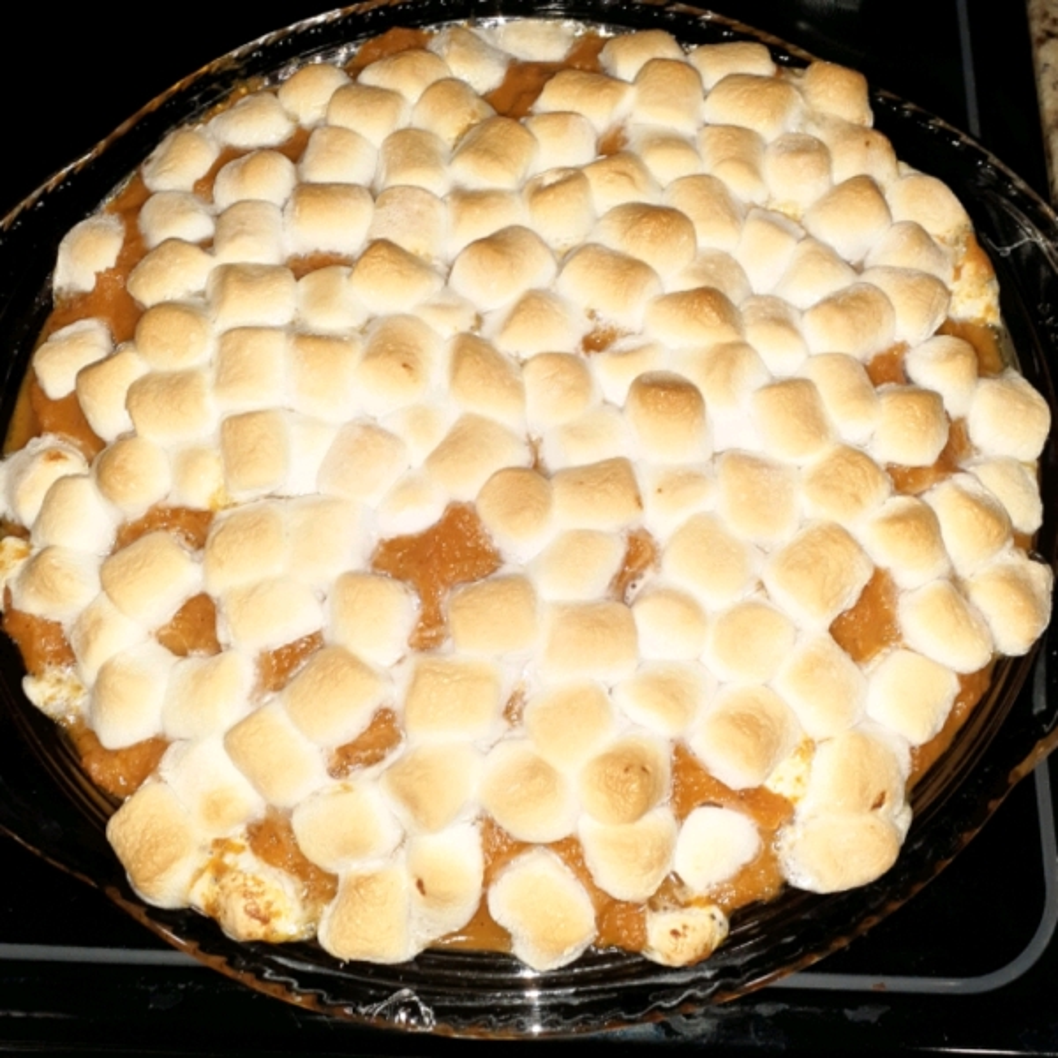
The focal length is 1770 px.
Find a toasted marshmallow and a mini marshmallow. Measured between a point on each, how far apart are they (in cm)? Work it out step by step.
Toasted marshmallow: at (542, 910), depth ≈ 30.5 cm
Mini marshmallow: at (71, 355), depth ≈ 34.3 cm
Gap across the image ≈ 13.5 cm
Depth gap = 34.3 - 30.5 = 3.8 cm
Total distance = sqrt(gap across the image^2 + depth gap^2) = sqrt(13.5^2 + 3.8^2) = 14.0 cm
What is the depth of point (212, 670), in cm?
31.2
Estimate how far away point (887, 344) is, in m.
0.336
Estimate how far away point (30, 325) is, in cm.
36.5
